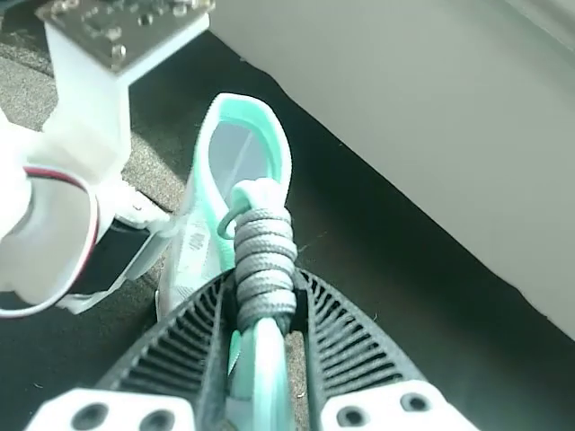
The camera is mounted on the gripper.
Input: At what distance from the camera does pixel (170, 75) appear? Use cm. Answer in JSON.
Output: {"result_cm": 47.9}
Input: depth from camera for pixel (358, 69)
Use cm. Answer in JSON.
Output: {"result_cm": 40.7}
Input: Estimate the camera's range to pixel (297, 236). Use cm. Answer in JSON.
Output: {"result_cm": 42.8}
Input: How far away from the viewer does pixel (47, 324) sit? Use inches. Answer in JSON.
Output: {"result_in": 12.5}
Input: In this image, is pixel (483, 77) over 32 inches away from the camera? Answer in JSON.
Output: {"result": false}
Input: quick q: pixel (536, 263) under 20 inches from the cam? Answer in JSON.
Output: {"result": true}
